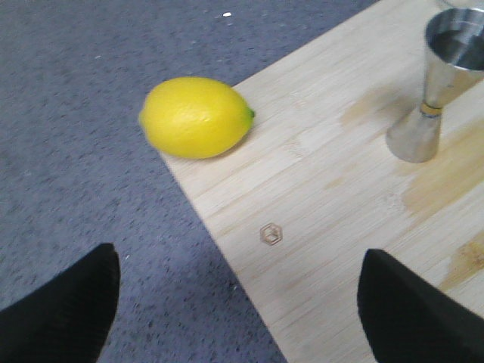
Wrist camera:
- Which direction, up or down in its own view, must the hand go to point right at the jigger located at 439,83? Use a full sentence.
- Aiming the end effector at the jigger located at 439,83 requires, in the camera image, a move up.
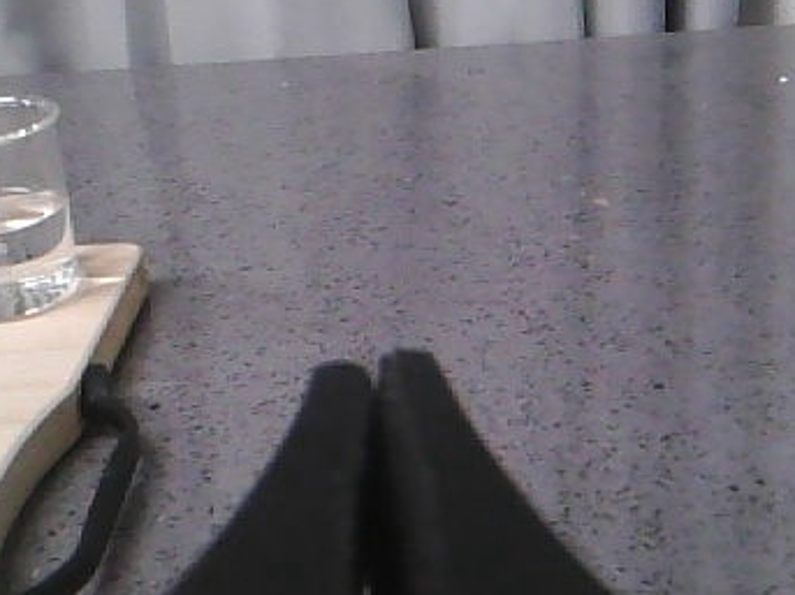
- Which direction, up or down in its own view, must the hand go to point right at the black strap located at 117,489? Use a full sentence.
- Aiming the end effector at the black strap located at 117,489 requires, in the camera image, a move down.
